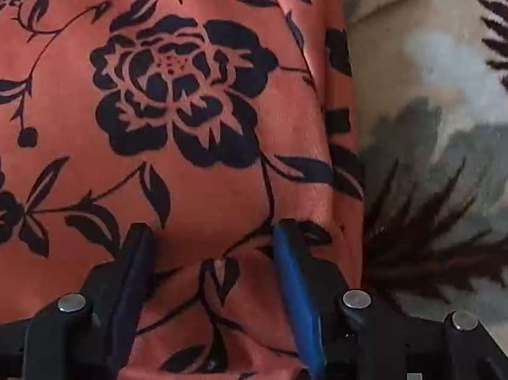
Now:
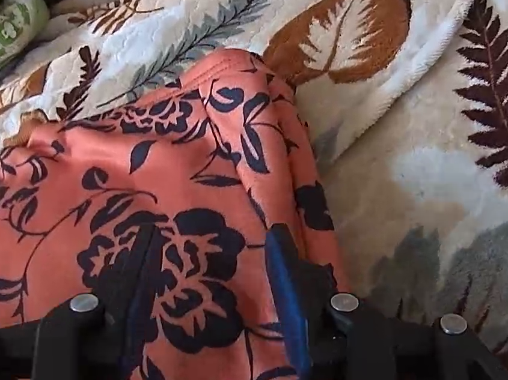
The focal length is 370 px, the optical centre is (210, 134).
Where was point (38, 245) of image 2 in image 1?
[48, 43]
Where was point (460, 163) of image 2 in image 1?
[471, 57]
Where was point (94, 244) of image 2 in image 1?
[112, 42]
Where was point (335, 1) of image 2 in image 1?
out of view
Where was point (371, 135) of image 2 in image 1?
[392, 9]
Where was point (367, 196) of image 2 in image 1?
[379, 57]
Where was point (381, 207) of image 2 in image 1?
[391, 70]
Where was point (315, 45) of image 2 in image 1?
out of view
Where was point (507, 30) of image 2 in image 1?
out of view
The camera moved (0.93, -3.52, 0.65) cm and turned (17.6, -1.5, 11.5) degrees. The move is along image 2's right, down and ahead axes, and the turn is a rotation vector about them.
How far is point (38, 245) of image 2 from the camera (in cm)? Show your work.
Match in image 1: (48, 43)
Lens distortion: too large to triangulate
Estimated depth: about 17.6 cm
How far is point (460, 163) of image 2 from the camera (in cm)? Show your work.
Match in image 1: (471, 57)
Lens distortion: too large to triangulate
Estimated depth: about 16.3 cm
